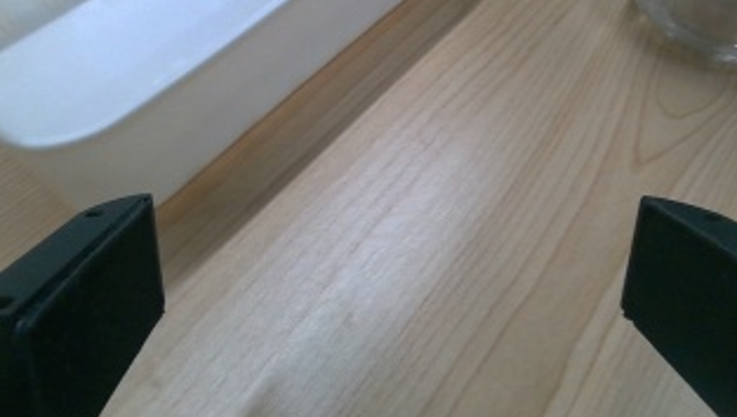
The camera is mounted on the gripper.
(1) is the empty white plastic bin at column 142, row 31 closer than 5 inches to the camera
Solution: No
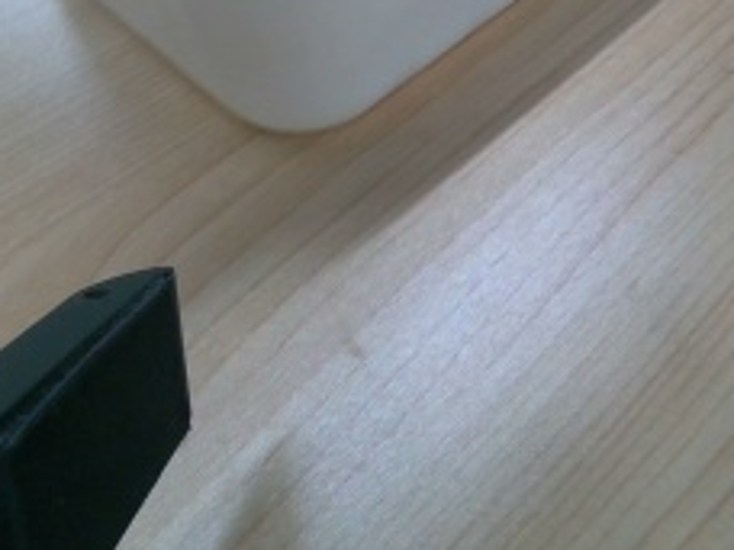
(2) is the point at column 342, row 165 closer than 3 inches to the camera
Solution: No
